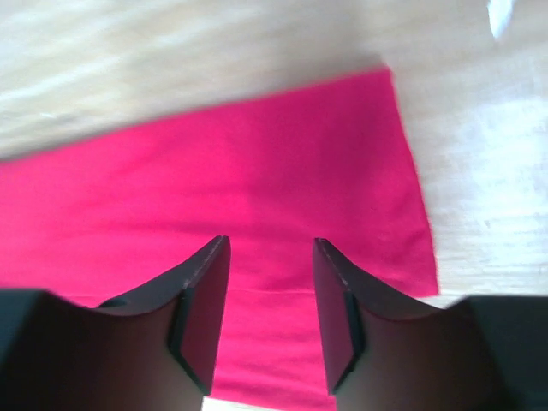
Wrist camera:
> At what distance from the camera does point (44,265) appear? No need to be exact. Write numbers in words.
Ten inches.
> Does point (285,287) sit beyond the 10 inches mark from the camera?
No.
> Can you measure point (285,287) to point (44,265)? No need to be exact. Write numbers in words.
Seven inches.
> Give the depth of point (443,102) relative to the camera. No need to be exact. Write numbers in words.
Five inches.
